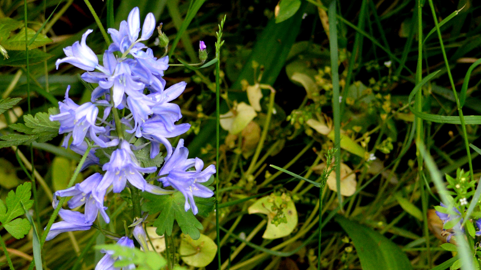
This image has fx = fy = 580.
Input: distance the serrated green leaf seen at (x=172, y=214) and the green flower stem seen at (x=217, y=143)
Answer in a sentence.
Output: A straight line from the serrated green leaf seen at (x=172, y=214) to the green flower stem seen at (x=217, y=143) would be 3.8 centimetres long.
